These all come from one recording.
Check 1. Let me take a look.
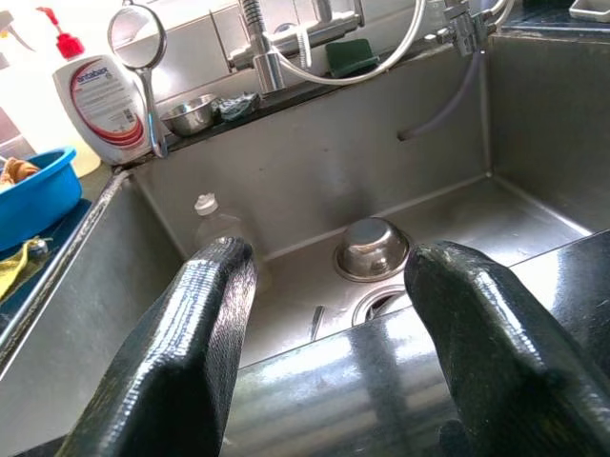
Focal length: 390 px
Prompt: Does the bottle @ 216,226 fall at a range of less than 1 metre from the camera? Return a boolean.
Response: True

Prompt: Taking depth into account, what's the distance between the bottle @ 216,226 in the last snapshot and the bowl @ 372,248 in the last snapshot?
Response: ~0.217 metres.

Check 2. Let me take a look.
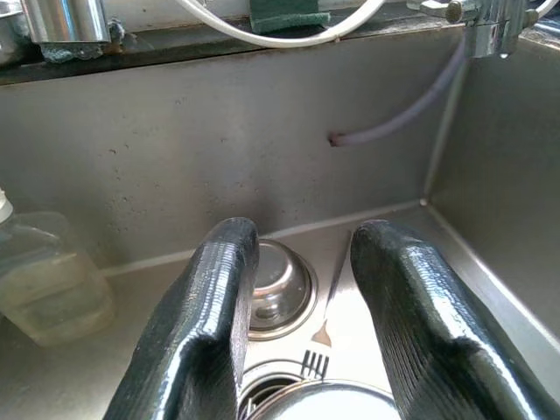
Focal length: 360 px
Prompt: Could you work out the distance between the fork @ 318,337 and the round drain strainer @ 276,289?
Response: ~0.063 metres.

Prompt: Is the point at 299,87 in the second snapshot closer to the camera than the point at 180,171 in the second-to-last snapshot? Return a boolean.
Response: True

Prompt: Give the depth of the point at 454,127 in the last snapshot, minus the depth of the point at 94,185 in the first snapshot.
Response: -0.087 metres.

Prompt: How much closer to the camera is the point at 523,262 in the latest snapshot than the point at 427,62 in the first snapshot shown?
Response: 0.192 metres.

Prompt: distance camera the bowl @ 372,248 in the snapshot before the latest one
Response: ~0.536 metres.

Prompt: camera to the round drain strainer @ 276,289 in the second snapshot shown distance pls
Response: ~0.349 metres.

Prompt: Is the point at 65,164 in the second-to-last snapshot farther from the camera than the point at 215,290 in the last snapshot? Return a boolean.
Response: True

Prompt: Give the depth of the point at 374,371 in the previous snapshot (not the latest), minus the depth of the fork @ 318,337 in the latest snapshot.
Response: -0.210 metres.

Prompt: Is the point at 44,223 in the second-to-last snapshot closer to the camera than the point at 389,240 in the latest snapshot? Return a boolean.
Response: False

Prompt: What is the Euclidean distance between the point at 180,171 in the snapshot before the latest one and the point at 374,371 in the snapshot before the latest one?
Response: ~0.472 metres.

